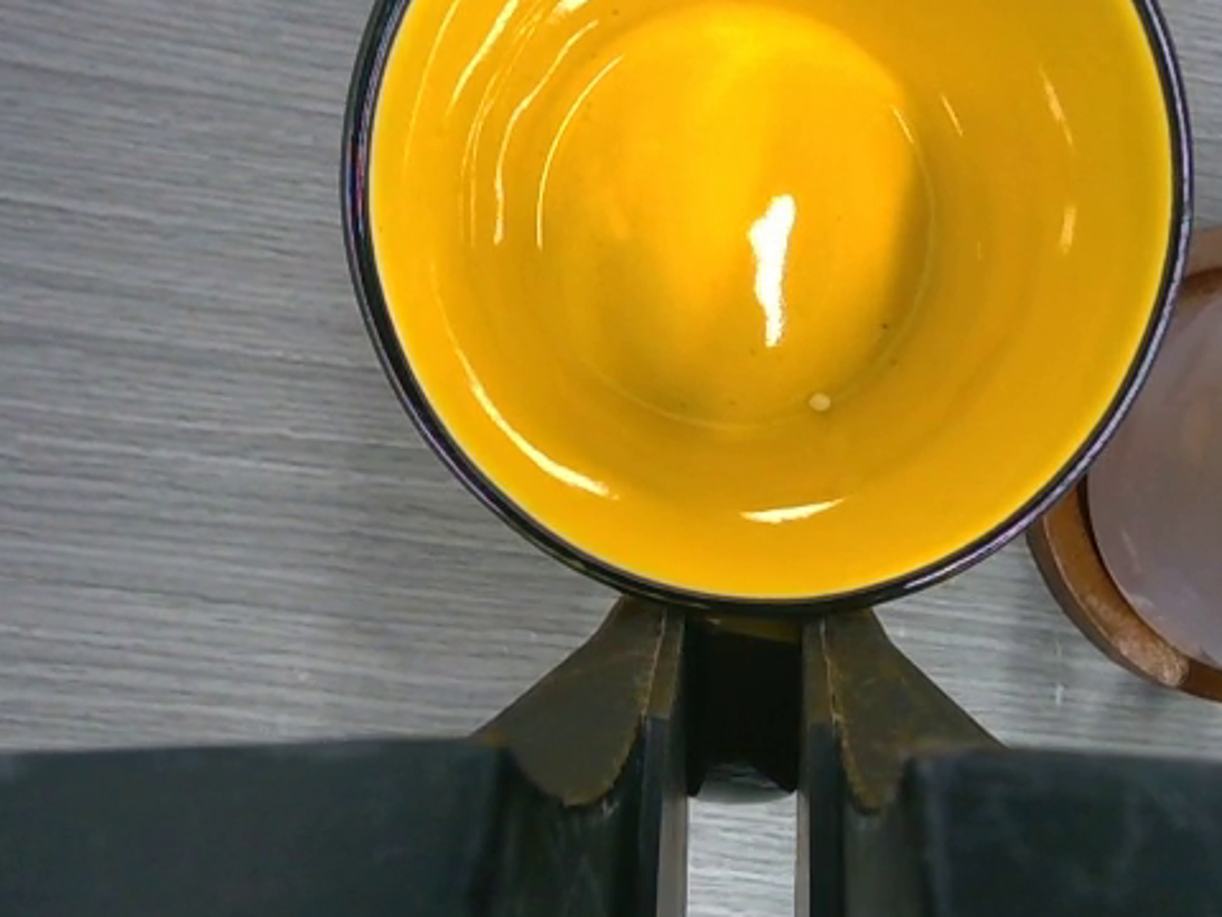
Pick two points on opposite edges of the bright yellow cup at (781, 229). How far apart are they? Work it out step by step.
True size ≈ 8.7 cm
Edge pixels: (347, 229), (1185, 229)
Size in pixels = 1185 - 347 = 838 px
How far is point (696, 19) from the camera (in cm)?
12.3
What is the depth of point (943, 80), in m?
0.125
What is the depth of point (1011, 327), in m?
0.124
